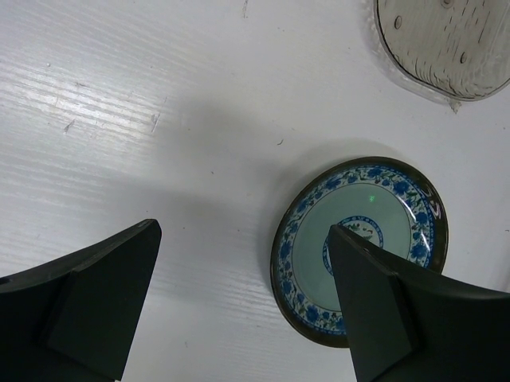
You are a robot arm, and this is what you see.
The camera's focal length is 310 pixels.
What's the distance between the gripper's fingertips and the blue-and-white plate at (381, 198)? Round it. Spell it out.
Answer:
Fourteen centimetres
